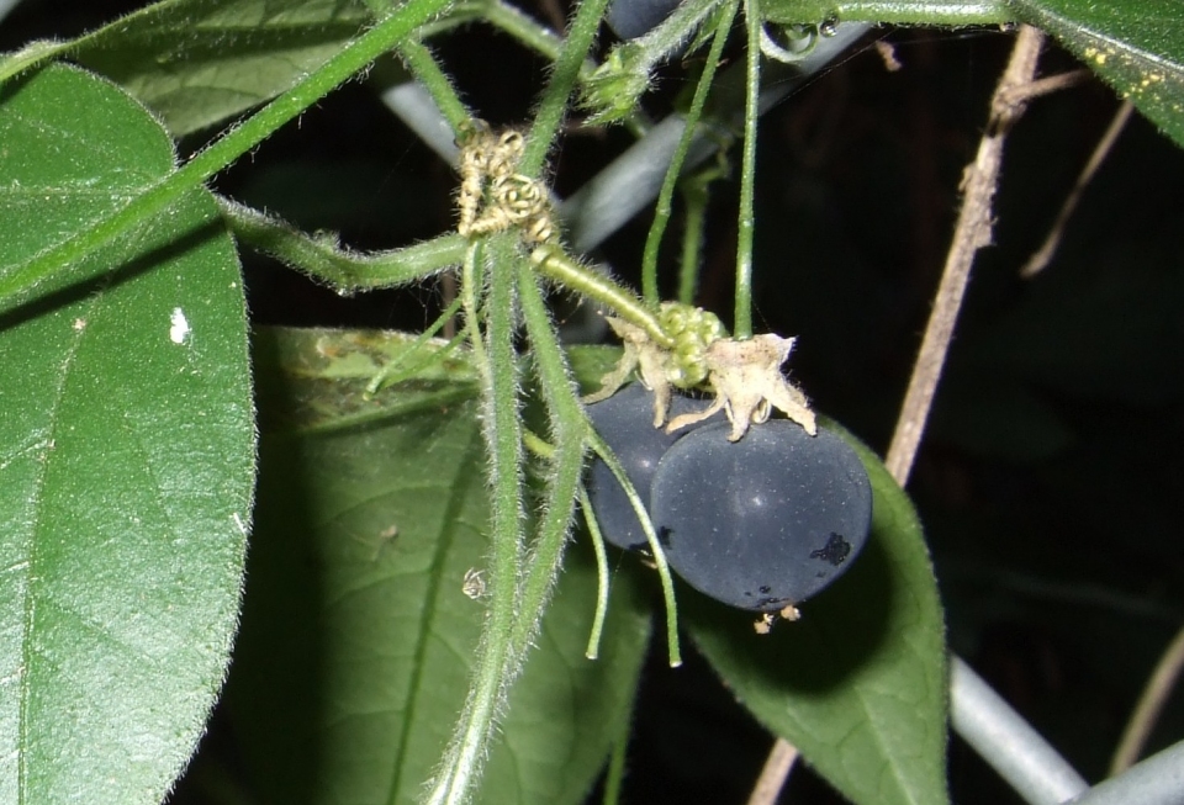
**In terms of distance to the camera, which is greater: pixel (378, 561) or the round fruit at pixel (761, 513)?**
pixel (378, 561)

**Does the gap between the lens and pixel (719, 462) exceed 20 cm? (yes/no)**
No.

**I'd like to know the distance between the round fruit at pixel (761, 513) and pixel (719, 462). Report lengths in cm. Just the number.**
0.4

**Depth estimate for pixel (709, 557), please. Report lengths in cm. Just the number.**
11.0

**Pixel (791, 679) from pixel (709, 557), distance? Report lengths in cm. Just the number.**
2.7

**How far does pixel (791, 679) lie from the point of view of this shot? Report lengths in cm. Just the number.**
13.4

